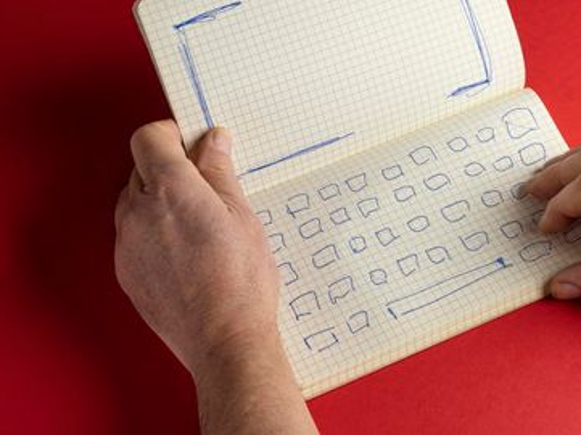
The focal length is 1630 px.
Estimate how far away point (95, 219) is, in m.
0.67
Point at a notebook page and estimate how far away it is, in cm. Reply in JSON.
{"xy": [337, 42], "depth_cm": 65.2}
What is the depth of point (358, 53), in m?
0.65
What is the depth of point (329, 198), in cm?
65.1
